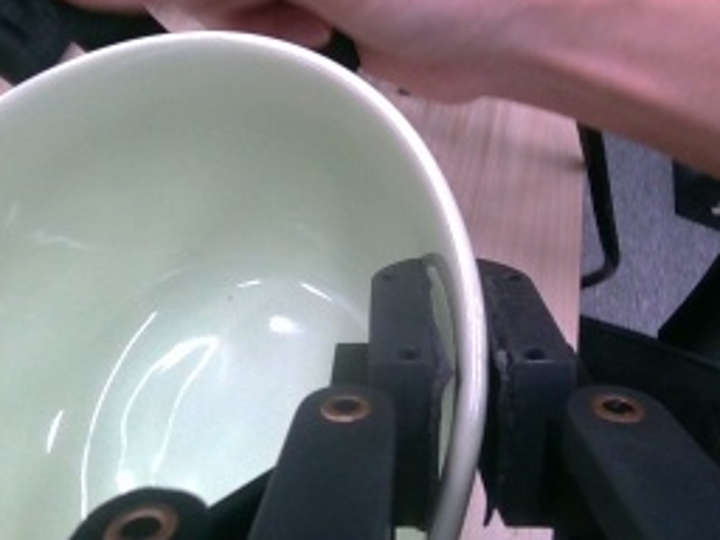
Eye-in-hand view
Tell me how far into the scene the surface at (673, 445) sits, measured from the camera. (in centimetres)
The camera sees the surface at (673, 445) at a depth of 6.2 cm.
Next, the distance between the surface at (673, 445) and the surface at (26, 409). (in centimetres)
A string stretched from the surface at (673, 445) to the surface at (26, 409) would measure 16.2 cm.
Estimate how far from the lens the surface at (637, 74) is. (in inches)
Measured from the camera, the surface at (637, 74) is 7.1 in away.
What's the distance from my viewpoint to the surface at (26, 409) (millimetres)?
The camera sees the surface at (26, 409) at a depth of 167 mm.
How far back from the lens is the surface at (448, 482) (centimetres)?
The camera is separated from the surface at (448, 482) by 7.2 cm.
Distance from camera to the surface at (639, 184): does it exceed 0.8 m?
yes
